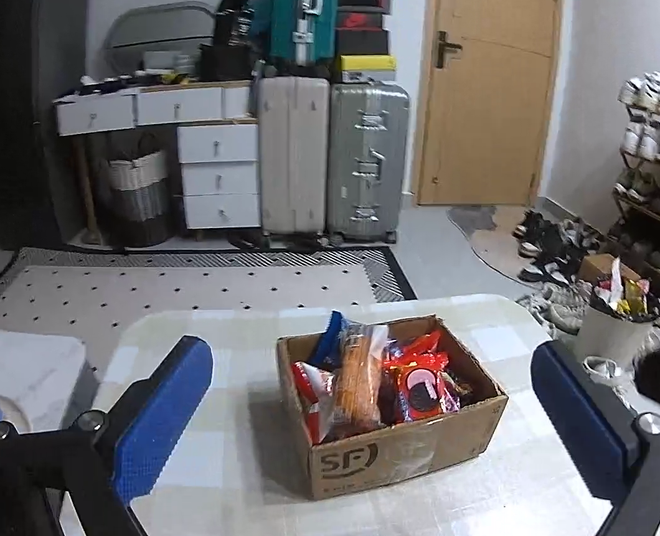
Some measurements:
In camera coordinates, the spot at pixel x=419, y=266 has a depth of 216.2 cm.
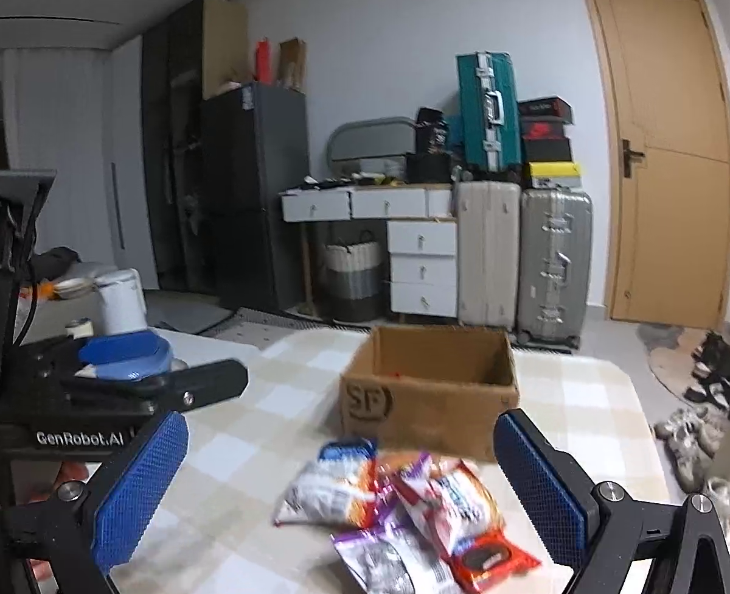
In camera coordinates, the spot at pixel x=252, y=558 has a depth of 28.3 cm.
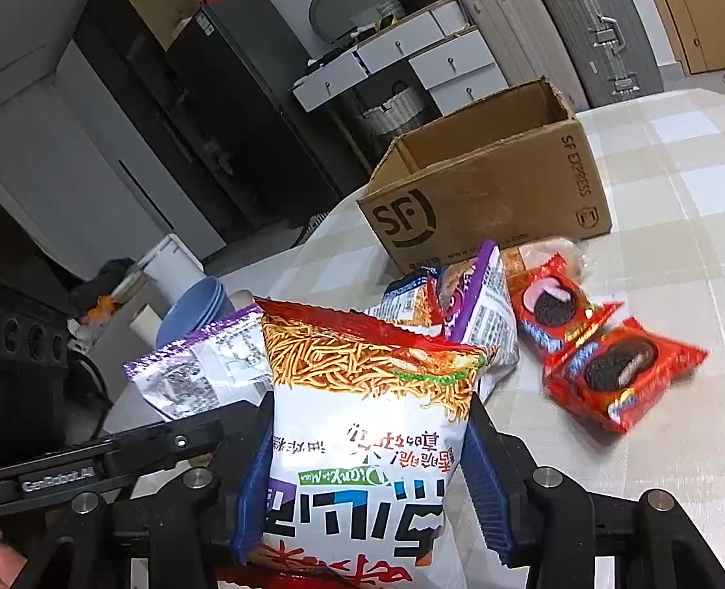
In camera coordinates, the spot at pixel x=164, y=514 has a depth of 6.1 cm.
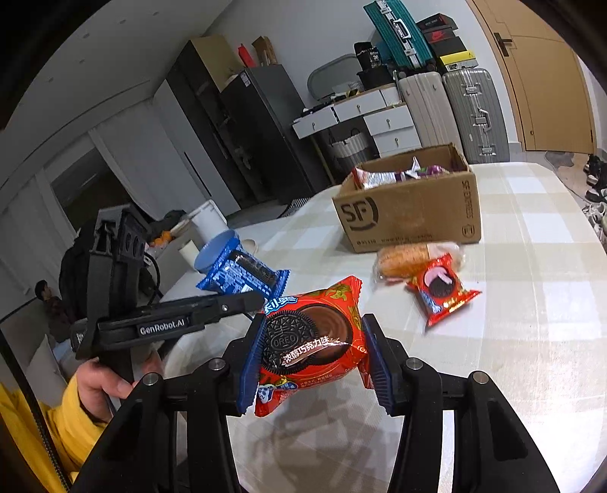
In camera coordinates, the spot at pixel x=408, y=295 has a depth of 27.6 cm.
